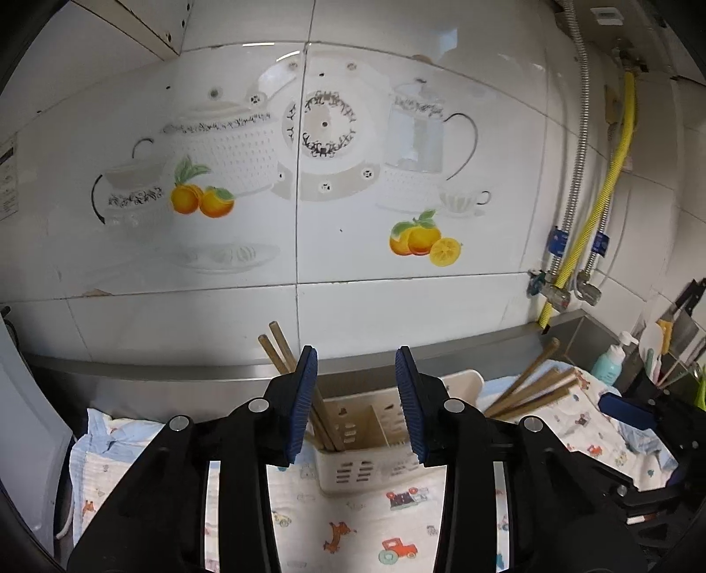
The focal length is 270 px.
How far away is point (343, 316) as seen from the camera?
1.052ft

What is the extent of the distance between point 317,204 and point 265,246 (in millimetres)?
66

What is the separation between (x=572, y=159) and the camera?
0.999 ft

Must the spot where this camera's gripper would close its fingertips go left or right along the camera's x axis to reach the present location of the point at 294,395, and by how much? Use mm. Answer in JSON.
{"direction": "left", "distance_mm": 22}

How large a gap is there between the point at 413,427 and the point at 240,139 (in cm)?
25.0

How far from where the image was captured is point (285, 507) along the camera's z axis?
0.238 meters

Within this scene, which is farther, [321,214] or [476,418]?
[321,214]

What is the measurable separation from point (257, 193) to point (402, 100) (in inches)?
6.67

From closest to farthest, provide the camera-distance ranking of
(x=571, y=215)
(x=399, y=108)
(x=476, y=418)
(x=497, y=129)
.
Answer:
(x=476, y=418)
(x=399, y=108)
(x=497, y=129)
(x=571, y=215)

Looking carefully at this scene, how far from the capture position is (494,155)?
0.900ft

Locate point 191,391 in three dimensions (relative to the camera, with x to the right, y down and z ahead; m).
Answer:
(-0.209, 0.135, 0.280)

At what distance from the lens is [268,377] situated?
0.301 m

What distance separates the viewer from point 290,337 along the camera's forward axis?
1.035 feet

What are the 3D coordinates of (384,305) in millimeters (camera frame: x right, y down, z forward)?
(35, 25, 330)

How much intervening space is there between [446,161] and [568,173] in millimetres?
256

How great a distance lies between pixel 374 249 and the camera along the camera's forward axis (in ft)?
0.958

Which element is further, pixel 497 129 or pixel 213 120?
pixel 497 129

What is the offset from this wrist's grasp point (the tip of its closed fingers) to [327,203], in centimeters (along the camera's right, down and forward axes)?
(-2.7, -11.4, 12.5)

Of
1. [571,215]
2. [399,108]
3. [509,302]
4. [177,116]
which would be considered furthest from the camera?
[509,302]

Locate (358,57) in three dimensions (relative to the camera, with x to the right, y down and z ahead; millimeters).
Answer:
(2, -216, 191)

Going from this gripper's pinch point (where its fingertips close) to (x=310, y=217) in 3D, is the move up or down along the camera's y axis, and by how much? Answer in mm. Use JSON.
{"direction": "up", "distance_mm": 100}

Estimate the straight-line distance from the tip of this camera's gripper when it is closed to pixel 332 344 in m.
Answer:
0.212

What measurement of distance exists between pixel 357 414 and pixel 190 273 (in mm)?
229

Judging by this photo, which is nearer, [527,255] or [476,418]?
[476,418]

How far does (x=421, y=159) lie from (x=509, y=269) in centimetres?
22.5

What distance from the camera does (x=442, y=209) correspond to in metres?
0.291

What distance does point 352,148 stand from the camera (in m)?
0.236
